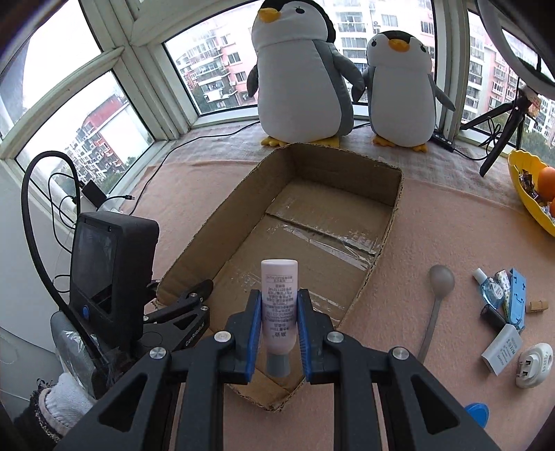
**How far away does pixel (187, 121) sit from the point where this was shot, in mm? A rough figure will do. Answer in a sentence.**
The estimated depth of pixel (187, 121) from the camera is 541 millimetres.

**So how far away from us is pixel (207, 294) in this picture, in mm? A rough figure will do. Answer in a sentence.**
From the lens, pixel (207, 294) is about 233 millimetres away.

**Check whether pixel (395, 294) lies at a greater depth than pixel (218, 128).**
no

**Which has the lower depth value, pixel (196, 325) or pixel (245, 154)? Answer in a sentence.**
Between pixel (196, 325) and pixel (245, 154), the one closer to the camera is pixel (196, 325).

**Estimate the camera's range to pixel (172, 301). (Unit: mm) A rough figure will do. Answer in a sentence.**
In this image, the depth of pixel (172, 301) is roughly 212 millimetres.

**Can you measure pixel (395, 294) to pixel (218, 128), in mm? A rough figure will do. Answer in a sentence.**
Between pixel (395, 294) and pixel (218, 128), the distance is 558 millimetres.

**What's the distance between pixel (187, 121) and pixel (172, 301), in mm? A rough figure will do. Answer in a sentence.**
Pixel (172, 301) lies at a distance from pixel (187, 121) of about 567 millimetres.

